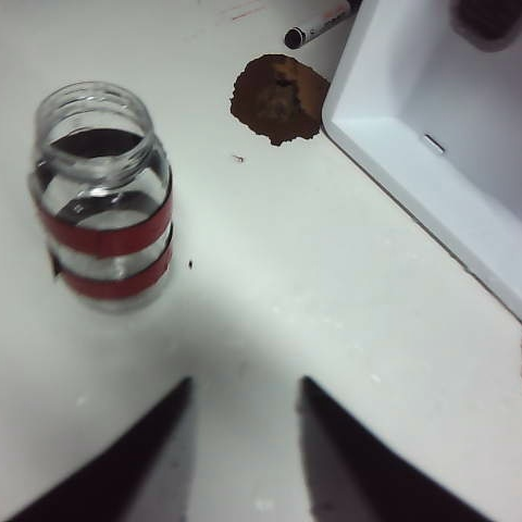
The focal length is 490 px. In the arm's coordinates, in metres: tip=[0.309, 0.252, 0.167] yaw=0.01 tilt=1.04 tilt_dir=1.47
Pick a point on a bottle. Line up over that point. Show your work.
Bottle: pixel (100, 179)
Where the gripper would land: (157, 489)
Gap right in the image ~ -0.038 m
Gap up in the image ~ 0.107 m
Image right, in the arm's axes = (cos(yaw), sin(yaw)) = (cos(0.01), sin(0.01)) = (1.000, 0.010)
Image up, in the arm's axes = (-sin(yaw), cos(yaw)) = (-0.010, 1.000)
Move = gap right * image right + gap up * image up = -0.038 * (1.000, 0.010) + 0.107 * (-0.010, 1.000) = (-0.039, 0.107) m
Target = tip + move = (0.309, 0.252) + (-0.039, 0.107) = (0.270, 0.359) m
Length of the move = sqrt((-0.039)**2 + 0.107**2) = 0.114 m
Already lined up (within 0.02 m)? 0.114 >= 0.02, so no
